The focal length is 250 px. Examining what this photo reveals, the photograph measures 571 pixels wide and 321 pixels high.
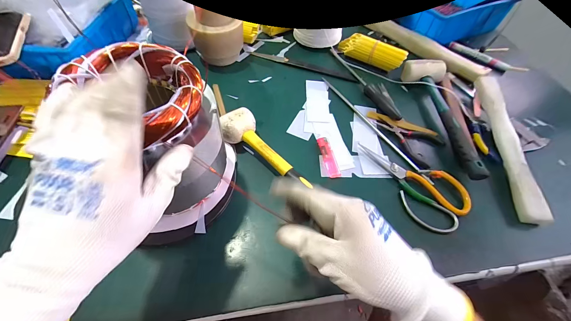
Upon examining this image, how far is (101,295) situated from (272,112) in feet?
1.223

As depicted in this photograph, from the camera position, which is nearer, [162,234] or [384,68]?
[162,234]

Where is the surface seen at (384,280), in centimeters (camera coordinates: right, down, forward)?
(7.0, 8.5, 17.8)

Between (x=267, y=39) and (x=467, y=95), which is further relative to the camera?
(x=267, y=39)

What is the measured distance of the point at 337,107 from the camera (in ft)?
1.658

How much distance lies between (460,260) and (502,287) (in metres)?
0.590

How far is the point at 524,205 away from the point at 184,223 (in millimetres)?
503

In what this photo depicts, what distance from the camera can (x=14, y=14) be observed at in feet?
1.487

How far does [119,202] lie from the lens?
0.166m

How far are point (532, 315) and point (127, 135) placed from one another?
1009 millimetres

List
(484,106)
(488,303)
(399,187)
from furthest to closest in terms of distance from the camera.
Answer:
(488,303), (484,106), (399,187)

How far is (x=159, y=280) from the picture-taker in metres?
0.315

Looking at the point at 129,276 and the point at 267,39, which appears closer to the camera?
the point at 129,276

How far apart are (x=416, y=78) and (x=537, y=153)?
409 mm

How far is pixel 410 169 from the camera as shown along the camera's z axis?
0.416 m

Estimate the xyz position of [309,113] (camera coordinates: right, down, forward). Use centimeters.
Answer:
(4.8, -9.2, 49.0)

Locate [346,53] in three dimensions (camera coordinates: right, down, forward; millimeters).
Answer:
(146, -255, 597)

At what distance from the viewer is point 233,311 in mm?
300

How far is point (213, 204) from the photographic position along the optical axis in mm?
361

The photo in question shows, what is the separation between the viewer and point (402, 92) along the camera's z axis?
1.816ft

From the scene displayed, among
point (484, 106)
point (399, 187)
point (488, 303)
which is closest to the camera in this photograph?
point (399, 187)

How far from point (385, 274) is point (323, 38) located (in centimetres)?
52.1

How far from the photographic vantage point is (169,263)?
32.9 cm
